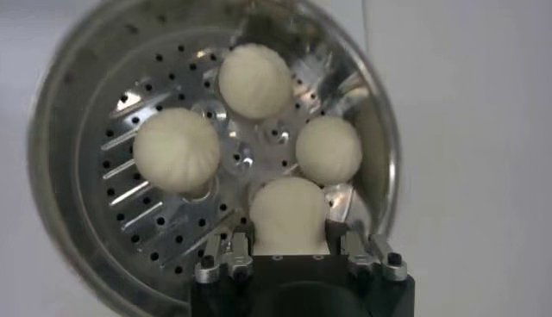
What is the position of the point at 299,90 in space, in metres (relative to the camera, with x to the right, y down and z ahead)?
(0.025, -0.085, 0.331)

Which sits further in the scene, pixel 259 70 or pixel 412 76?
pixel 412 76

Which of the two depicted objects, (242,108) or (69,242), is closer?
(69,242)

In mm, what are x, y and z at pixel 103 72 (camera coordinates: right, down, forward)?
(-160, -83, 258)

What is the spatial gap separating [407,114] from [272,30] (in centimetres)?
26.4

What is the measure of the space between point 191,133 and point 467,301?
1.332ft

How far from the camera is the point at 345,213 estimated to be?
0.995ft

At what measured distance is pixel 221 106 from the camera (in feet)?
0.985

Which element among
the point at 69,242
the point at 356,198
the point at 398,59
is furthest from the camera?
the point at 398,59

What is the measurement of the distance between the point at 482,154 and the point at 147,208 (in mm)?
456

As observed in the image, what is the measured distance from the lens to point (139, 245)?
0.844ft

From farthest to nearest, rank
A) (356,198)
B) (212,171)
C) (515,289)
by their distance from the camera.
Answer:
(515,289) > (356,198) > (212,171)

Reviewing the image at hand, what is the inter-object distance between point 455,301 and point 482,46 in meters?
0.386

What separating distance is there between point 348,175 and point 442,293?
0.238 m

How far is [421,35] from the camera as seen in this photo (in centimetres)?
46.3

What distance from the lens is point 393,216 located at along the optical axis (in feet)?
0.868

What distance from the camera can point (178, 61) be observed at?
291 mm

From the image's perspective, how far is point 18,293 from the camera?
0.289m

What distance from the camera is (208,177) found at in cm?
25.1

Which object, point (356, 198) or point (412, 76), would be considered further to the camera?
point (412, 76)

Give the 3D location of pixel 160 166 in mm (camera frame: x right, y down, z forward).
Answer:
(-95, 2, 229)

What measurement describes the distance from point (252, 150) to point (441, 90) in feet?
1.050

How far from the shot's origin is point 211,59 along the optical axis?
0.305 m
